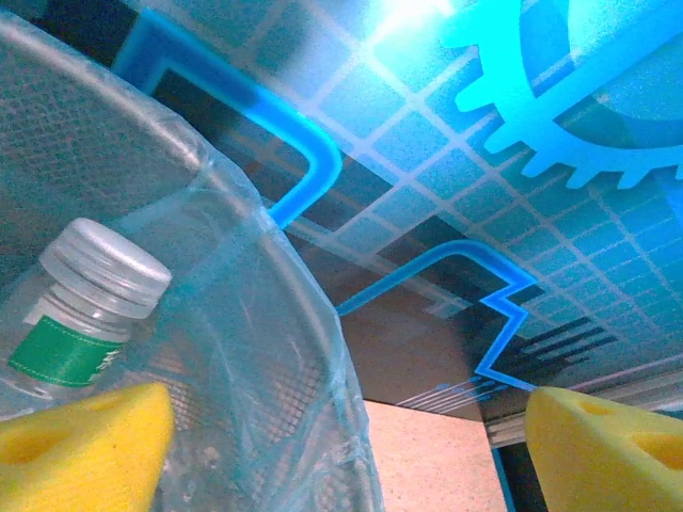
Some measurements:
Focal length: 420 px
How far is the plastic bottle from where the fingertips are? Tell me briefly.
roughly 0.101 meters
